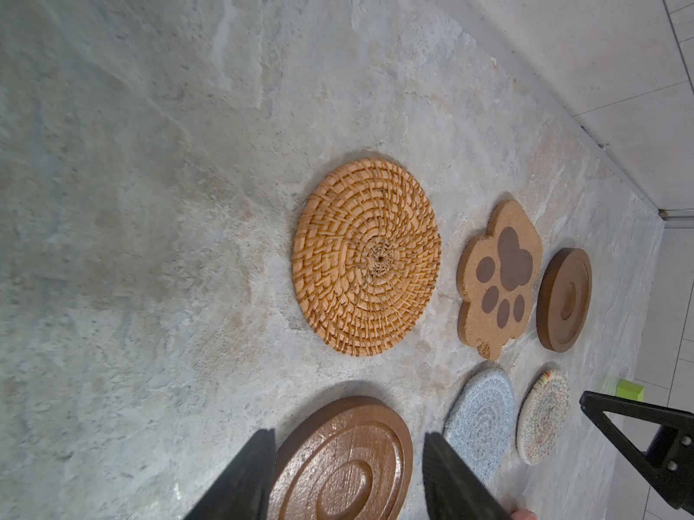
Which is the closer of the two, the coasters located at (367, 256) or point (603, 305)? The coasters located at (367, 256)
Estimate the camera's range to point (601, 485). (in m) ~0.53 m
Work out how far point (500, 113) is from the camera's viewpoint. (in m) ~0.23 m
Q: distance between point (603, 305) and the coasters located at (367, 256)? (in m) ~0.45 m
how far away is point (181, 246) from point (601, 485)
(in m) ~0.80 m
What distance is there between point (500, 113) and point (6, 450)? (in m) ~0.32 m
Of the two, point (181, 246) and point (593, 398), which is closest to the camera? Point (181, 246)
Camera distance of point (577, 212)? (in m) ~0.33 m
